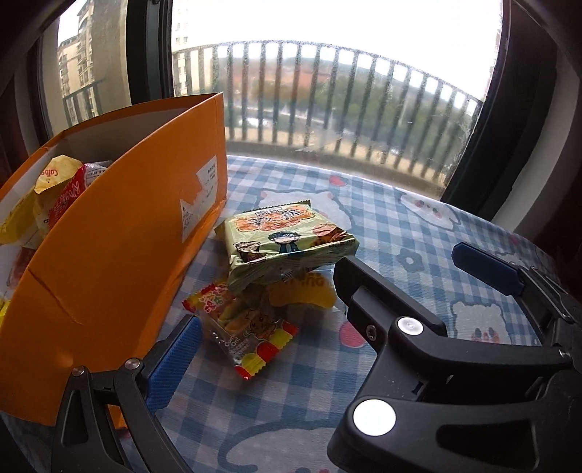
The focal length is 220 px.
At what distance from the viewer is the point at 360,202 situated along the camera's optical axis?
245 mm

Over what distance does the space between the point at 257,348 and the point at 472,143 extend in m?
0.55

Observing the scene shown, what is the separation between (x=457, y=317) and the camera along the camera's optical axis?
0.16 m

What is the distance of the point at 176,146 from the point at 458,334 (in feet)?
0.83

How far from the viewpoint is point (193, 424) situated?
0.319 ft

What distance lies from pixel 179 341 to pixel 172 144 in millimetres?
101

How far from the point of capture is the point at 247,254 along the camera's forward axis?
131mm

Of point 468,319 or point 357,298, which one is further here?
point 468,319

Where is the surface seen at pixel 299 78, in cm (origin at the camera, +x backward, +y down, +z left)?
(-34.7, -35.1, -1.1)

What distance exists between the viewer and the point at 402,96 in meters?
0.33

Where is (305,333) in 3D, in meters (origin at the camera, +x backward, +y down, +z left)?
(-0.146, 0.054, -0.008)

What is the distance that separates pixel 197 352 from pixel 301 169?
24.4cm

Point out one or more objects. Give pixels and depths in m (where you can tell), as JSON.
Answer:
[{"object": "yellow packet", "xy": [302, 298], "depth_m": 0.147}, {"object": "orange cardboard box", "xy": [120, 247], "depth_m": 0.079}, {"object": "red wrapper", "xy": [69, 193]}, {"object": "yellow crisp bag", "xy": [48, 175]}, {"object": "green biscuit pack", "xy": [287, 243], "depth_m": 0.138}, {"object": "clear candy bag", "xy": [247, 327]}]

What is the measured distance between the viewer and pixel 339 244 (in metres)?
0.14

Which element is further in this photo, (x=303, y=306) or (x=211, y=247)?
(x=211, y=247)

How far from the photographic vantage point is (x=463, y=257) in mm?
122

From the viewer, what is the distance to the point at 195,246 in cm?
17.1

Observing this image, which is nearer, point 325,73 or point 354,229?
point 354,229
